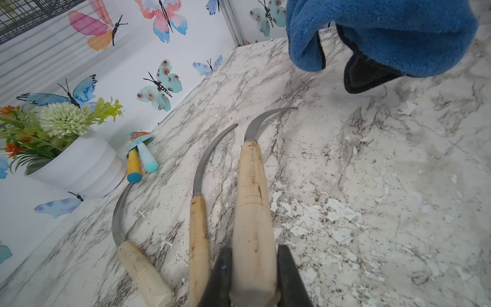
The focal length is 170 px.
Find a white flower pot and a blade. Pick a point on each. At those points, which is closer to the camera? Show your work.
White flower pot: at (87, 170), depth: about 33.4 cm
Blade: at (198, 176), depth: about 29.9 cm
Depths: 29.9 < 33.4
Closer: blade
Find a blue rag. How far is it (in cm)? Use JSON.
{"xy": [413, 37], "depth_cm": 14.0}
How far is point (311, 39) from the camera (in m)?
0.173
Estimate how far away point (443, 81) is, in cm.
23.1
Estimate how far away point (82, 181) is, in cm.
33.1
